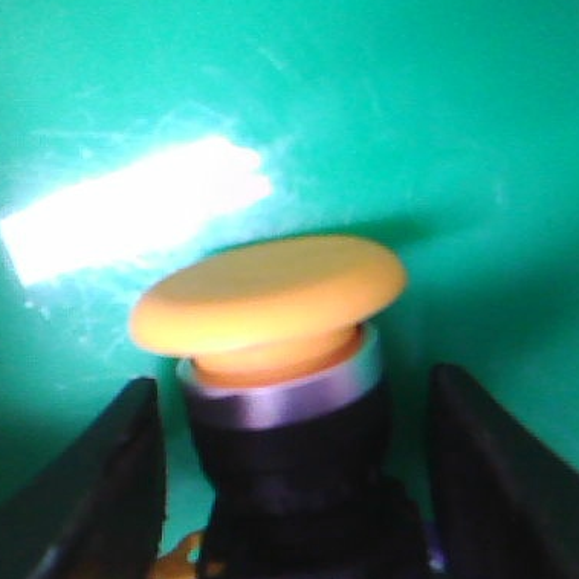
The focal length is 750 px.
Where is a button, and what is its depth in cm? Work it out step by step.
Location: (272, 298)
Endpoints: (133, 338), (402, 288)
Size in the image = sqrt((402 - 133)**2 + (338 - 288)**2) = 274 px
Physical size ~ 3.8 cm
Distance from the camera = focal length * physical size / size in the image = 750 * 3.8 / 274 = 10.4 cm
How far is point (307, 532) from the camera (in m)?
0.098
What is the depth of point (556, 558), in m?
0.069
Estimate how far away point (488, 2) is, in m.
0.118
